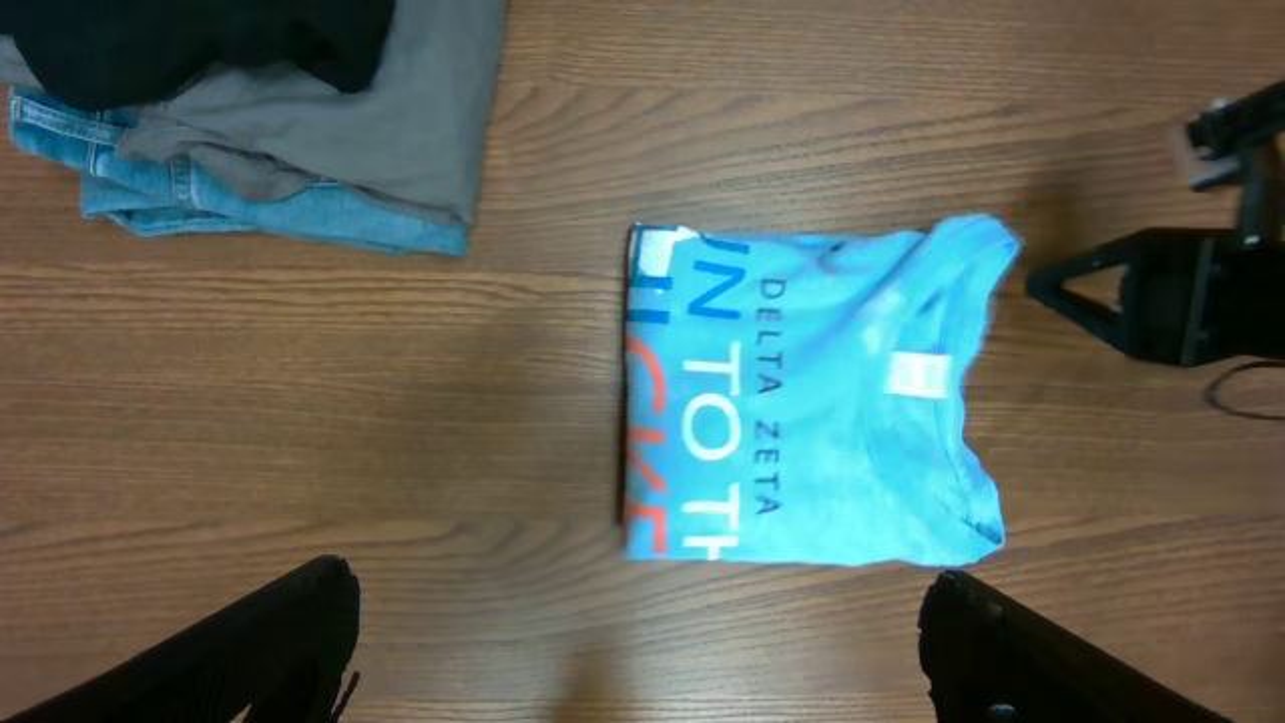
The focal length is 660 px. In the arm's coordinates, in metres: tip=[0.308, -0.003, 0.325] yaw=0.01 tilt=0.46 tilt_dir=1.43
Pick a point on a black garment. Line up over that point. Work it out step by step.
Black garment: at (113, 51)
Spot straight below the gripper: (605, 412)
Error right in the picture ≈ -0.232 m
Error up in the picture ≈ 0.175 m
Picture right, in the arm's axes = (cos(yaw), sin(yaw)) = (cos(0.01), sin(0.01)) = (1.000, 0.010)
Picture up, in the arm's axes = (-sin(yaw), cos(yaw)) = (-0.010, 1.000)
Move = error right · picture right + error up · picture up = -0.232 · (1.000, 0.010) + 0.175 · (-0.010, 1.000) = (-0.234, 0.173) m
New position = tip + move = (0.308, -0.003) + (-0.234, 0.173) = (0.074, 0.170) m
Length of the move = √((-0.234)² + 0.173²) = 0.291 m
Lined up to begin with (within 0.02 m)? 0.291 ≥ 0.02, so no
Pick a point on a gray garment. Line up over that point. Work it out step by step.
Gray garment: at (274, 131)
Spot straight below the gripper: (605, 412)
Error right in the picture ≈ -0.177 m
Error up in the picture ≈ 0.153 m
Picture right, in the arm's axes = (cos(yaw), sin(yaw)) = (cos(0.01), sin(0.01)) = (1.000, 0.010)
Picture up, in the arm's axes = (-sin(yaw), cos(yaw)) = (-0.010, 1.000)
Move = error right · picture right + error up · picture up = -0.177 · (1.000, 0.010) + 0.153 · (-0.010, 1.000) = (-0.179, 0.151) m
New position = tip + move = (0.308, -0.003) + (-0.179, 0.151) = (0.129, 0.148) m
Length of the move = √((-0.179)² + 0.151²) = 0.234 m
Lined up to begin with (within 0.02 m)? 0.234 ≥ 0.02, so no
